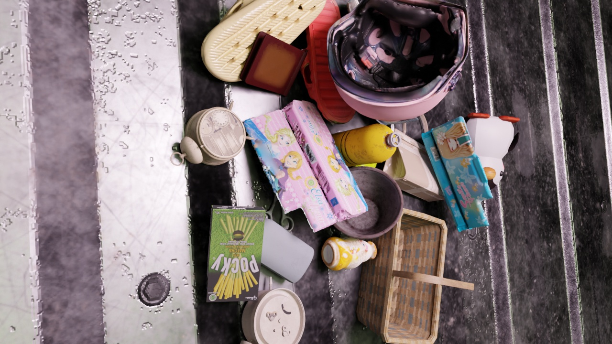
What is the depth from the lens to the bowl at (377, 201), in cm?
83.6
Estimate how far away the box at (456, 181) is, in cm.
92.7
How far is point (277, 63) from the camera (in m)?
0.747
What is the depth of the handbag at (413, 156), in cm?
96.8
